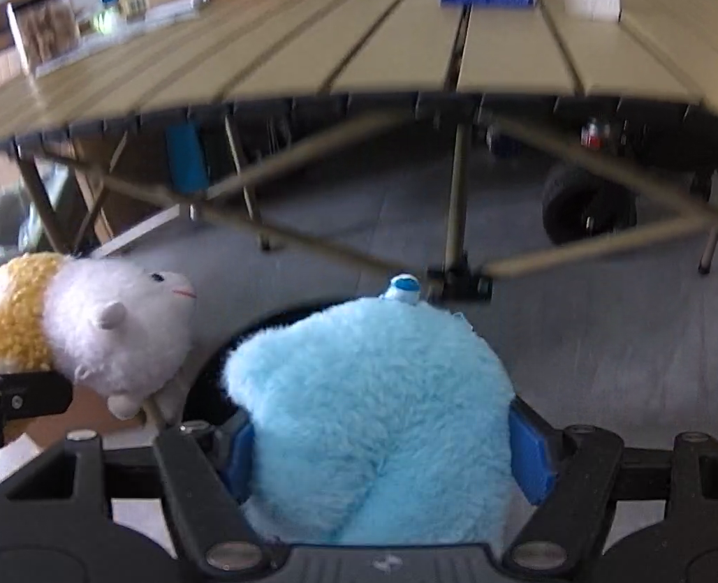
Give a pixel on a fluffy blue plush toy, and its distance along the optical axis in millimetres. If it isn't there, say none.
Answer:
[374, 419], 110 mm
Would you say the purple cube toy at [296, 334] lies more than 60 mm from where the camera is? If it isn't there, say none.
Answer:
none
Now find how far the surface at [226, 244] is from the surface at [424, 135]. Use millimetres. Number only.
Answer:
590
